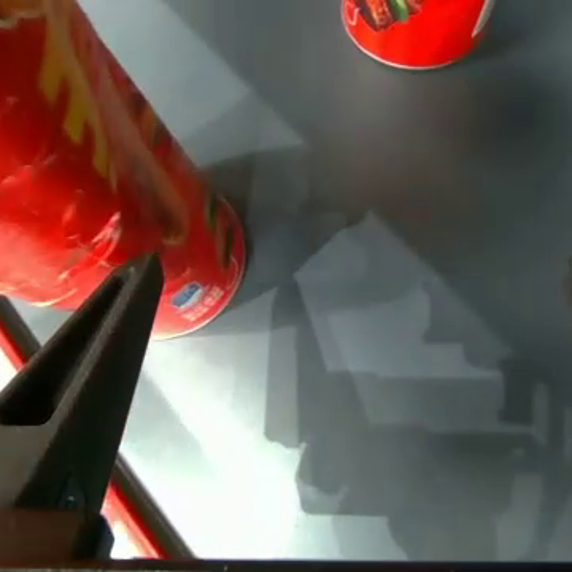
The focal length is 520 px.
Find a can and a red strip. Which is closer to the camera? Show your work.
Can: at (417, 34), depth: about 22.4 cm
Red strip: at (151, 548), depth: about 19.7 cm
Compare the depths: 19.7 < 22.4
Closer: red strip
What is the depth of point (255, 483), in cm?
20.5
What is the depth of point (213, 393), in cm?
21.8
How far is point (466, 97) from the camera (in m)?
0.250
